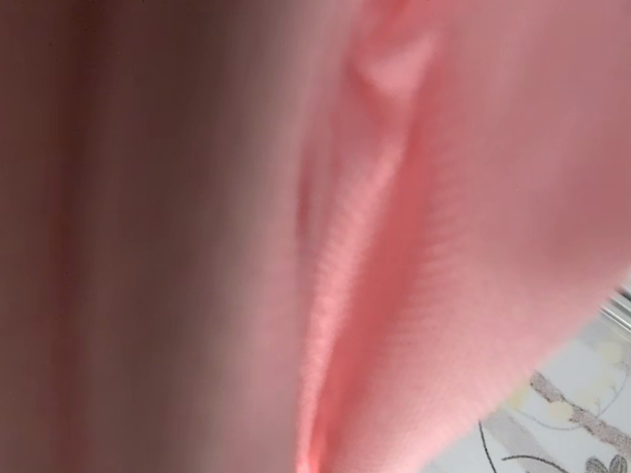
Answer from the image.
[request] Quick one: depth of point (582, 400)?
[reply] 845 mm.
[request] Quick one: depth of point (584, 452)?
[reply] 823 mm.
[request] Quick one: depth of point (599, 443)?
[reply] 825 mm.
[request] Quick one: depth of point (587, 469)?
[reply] 817 mm.
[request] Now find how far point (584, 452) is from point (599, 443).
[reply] 26 mm.
